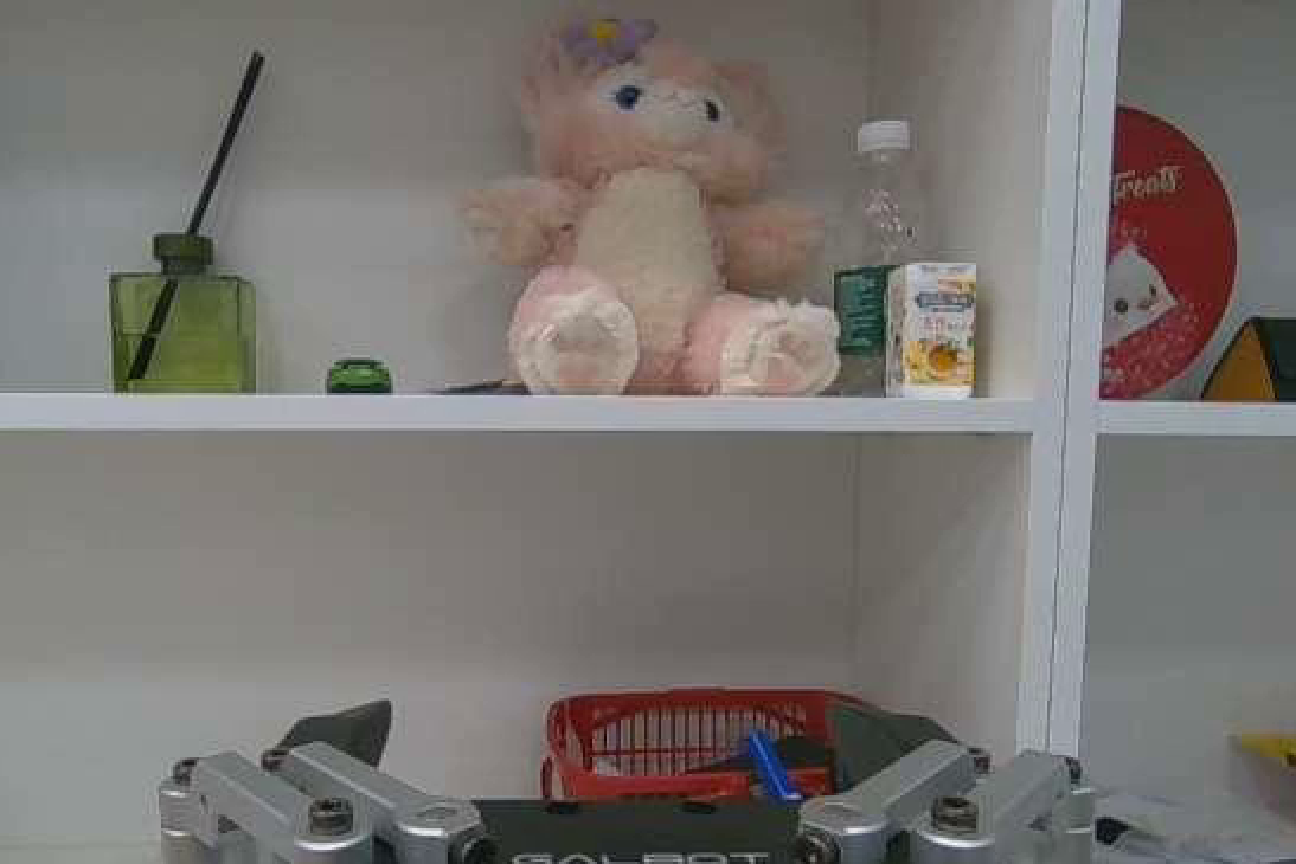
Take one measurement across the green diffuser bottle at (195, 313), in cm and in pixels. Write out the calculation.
True span ≈ 9.7 cm
Opposite edges: (112, 313), (254, 313)
Span in pixels = 254 - 112 = 142 px
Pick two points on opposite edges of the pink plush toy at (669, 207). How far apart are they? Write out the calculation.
True span ≈ 22.5 cm
Opposite edges: (465, 207), (799, 207)
Span in pixels = 799 - 465 = 334 px
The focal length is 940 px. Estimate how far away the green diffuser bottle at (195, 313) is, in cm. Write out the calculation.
Distance from the camera = focal length × true span / span in pixels = 940 × 9.7 / 142 = 64.2 cm
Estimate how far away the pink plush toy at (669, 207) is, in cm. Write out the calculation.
Distance from the camera = focal length × true span / span in pixels = 940 × 22.5 / 334 = 63.3 cm
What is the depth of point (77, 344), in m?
0.688
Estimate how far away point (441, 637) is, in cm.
73.4
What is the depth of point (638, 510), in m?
0.738
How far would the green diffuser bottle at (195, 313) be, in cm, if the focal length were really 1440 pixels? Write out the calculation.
Distance from the camera = focal length × true span / span in pixels = 1440 × 9.7 / 142 = 98.4 cm
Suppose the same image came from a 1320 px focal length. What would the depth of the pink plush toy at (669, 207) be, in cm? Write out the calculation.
Distance from the camera = focal length × true span / span in pixels = 1320 × 22.5 / 334 = 88.9 cm
